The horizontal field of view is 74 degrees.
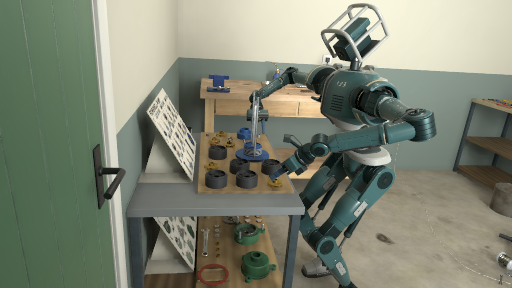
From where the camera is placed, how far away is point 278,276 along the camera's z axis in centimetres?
136.6

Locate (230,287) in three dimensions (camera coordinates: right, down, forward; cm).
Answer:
(-9.7, 54.7, 129.2)

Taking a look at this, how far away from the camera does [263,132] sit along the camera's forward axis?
1.741 meters

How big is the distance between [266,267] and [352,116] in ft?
2.331

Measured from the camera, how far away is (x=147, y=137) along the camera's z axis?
1.437 metres

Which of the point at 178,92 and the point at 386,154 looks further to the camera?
the point at 178,92

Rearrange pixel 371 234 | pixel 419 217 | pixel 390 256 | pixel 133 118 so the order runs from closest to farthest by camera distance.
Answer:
pixel 133 118 < pixel 390 256 < pixel 371 234 < pixel 419 217

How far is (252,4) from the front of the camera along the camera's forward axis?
2.871 m

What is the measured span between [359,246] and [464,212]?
117.9 cm

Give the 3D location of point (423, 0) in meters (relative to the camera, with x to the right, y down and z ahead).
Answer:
(1.506, -1.290, 3.051)

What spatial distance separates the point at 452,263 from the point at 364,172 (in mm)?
1161

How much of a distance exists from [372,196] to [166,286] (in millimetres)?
950

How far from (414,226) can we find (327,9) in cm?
193.1

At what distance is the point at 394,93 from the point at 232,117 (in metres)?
2.010

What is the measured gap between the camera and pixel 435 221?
2658mm

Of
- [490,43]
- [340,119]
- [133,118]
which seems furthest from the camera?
[490,43]

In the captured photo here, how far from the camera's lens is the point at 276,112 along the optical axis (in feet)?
8.622

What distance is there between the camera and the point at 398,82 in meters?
3.285

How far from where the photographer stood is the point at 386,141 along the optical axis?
1.019 metres

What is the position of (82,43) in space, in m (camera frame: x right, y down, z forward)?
(-0.345, -0.200, 0.674)

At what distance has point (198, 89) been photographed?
10.011 feet

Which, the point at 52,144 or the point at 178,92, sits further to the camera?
the point at 178,92

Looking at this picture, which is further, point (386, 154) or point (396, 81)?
point (396, 81)
